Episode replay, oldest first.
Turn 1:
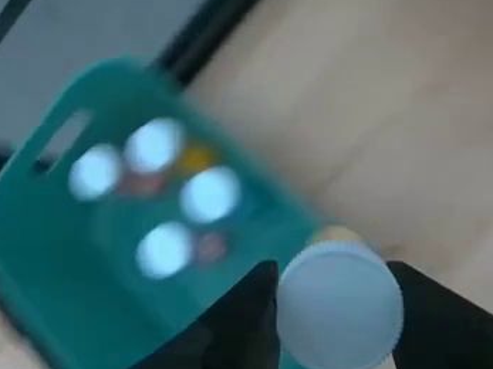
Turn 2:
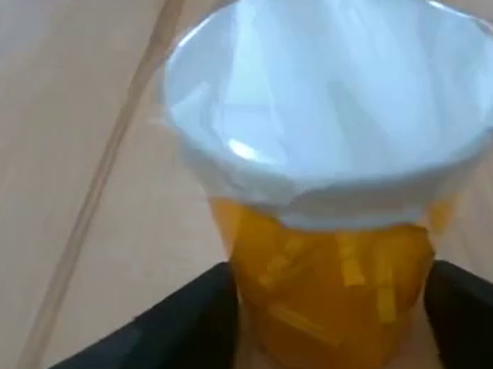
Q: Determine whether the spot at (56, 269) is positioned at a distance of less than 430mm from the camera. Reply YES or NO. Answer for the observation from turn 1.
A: YES.
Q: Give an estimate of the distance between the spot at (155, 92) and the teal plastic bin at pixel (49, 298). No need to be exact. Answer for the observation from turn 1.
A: I'd say 133mm.
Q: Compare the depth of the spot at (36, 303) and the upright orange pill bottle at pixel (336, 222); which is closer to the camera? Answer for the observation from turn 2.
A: The upright orange pill bottle at pixel (336, 222), I think.
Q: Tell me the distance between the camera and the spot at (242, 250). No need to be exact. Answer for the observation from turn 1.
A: The depth is 298mm.
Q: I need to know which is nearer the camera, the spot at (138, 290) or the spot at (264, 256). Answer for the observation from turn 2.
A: That would be the spot at (264, 256).
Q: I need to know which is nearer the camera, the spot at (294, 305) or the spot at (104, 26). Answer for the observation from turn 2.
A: The spot at (294, 305) is closest.
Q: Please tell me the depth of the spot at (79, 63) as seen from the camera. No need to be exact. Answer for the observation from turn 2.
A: About 185mm from the camera.
